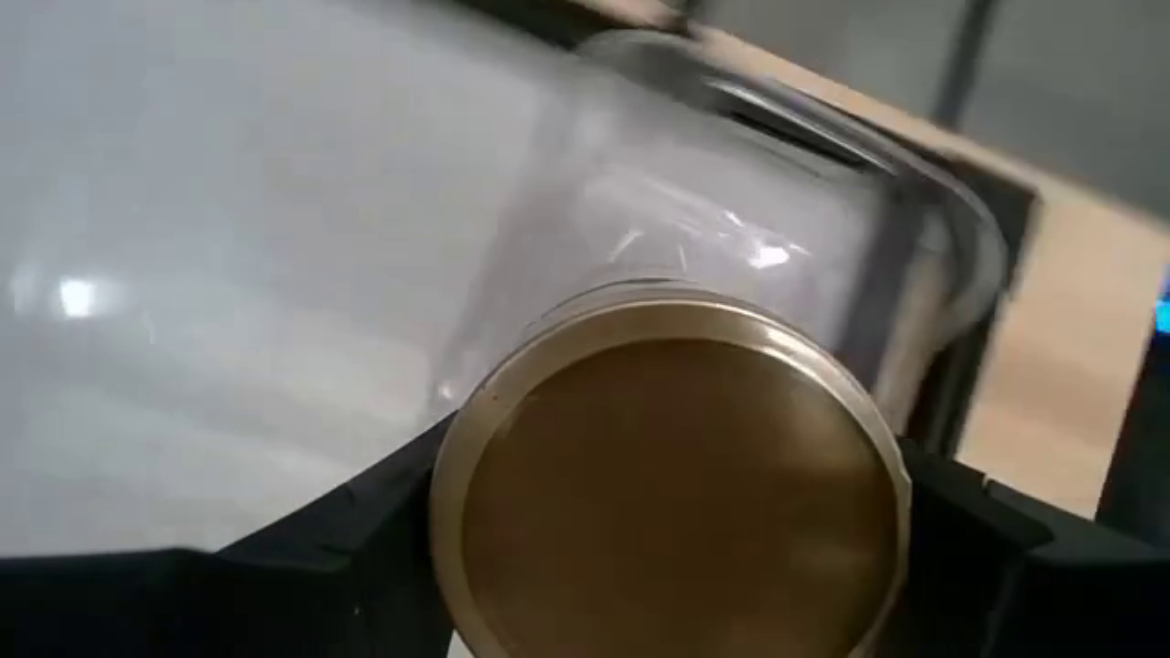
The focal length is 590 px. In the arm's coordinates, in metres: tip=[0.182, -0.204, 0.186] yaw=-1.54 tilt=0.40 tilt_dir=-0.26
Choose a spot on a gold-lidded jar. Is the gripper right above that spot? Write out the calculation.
Gold-lidded jar: at (671, 485)
Going straight down, the gripper lands at: (647, 432)
Gap right in the image: about -0.004 m
Gap up in the image: about -0.002 m
Image right, in the arm's axes = (cos(yaw), sin(yaw)) = (cos(-1.54), sin(-1.54)) = (0.031, -1.000)
Image up, in the arm's axes = (-sin(yaw), cos(yaw)) = (1.000, 0.031)
Move = gap right * image right + gap up * image up = -0.004 * (0.031, -1.000) + (-0.002) * (1.000, 0.031) = (-0.002, 0.004) m
Target = tip + move = (0.182, -0.204) + (-0.002, 0.004) = (0.180, -0.200) m
Length of the move = sqrt((-0.002)^2 + 0.004^2) = 0.004 m
Lined up (within 0.02 m)? 0.004 < 0.02, so yes
